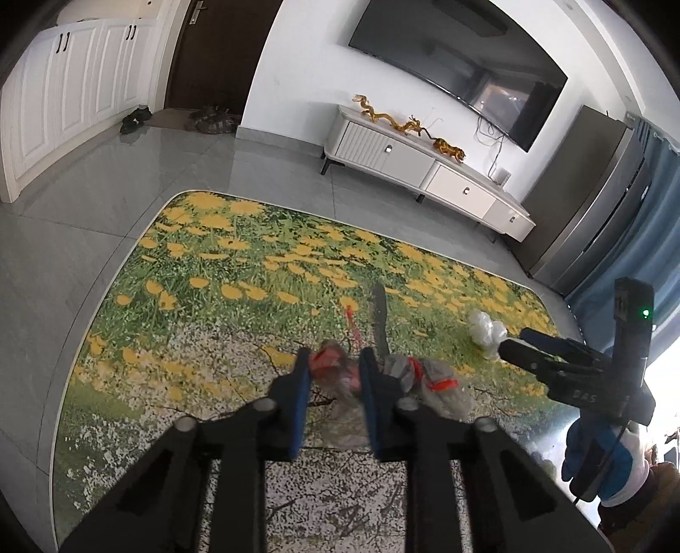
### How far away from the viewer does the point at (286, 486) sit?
In this image, the depth of the point at (286, 486) is roughly 10.4cm.

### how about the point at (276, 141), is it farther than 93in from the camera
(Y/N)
N

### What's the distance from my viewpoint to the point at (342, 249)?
The distance between the lens and the point at (342, 249) is 25.1cm.

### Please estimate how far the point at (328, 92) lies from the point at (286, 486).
The real-world distance between the point at (328, 92) and the point at (286, 486) is approximately 176.8cm.

